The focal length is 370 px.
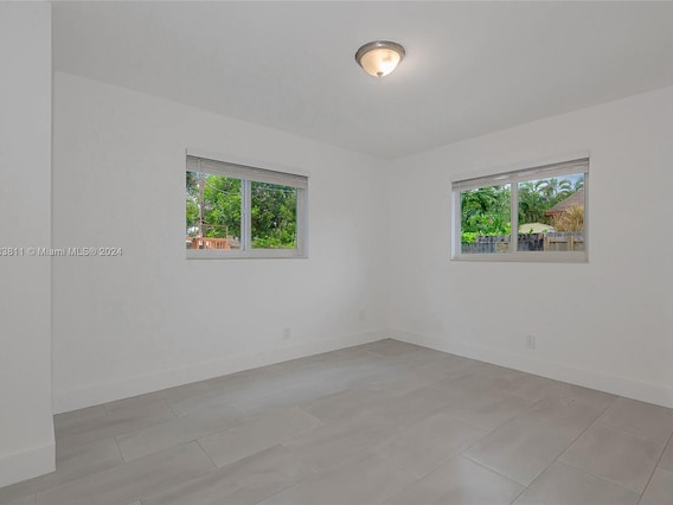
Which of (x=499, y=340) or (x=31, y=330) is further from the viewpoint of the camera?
(x=499, y=340)

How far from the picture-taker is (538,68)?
2.49m

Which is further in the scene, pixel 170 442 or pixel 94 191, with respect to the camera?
pixel 94 191

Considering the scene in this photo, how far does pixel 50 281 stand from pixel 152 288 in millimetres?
1145

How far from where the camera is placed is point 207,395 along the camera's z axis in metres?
2.98

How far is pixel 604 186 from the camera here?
9.93ft

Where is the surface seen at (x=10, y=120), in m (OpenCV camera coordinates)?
(-1.61, -0.65, 1.88)

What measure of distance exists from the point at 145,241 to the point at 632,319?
3995 mm

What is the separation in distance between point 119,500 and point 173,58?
8.38 feet

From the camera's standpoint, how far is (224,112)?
11.2 ft

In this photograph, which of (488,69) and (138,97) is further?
(138,97)

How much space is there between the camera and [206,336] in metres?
3.40

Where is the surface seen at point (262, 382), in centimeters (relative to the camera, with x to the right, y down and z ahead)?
(-65, 114, 328)

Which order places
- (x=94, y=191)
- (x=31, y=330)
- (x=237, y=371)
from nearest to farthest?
(x=31, y=330) < (x=94, y=191) < (x=237, y=371)

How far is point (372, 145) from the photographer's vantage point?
4350 millimetres

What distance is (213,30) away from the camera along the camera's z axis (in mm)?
2177

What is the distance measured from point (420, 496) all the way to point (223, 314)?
7.79 feet

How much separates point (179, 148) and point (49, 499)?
2.53 meters

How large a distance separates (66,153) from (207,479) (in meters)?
2.44

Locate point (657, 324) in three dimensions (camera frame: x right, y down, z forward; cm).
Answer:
(247, 55, 275)

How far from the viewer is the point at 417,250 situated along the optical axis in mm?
4575

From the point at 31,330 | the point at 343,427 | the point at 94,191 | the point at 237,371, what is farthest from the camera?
the point at 237,371

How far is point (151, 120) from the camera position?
3100 millimetres
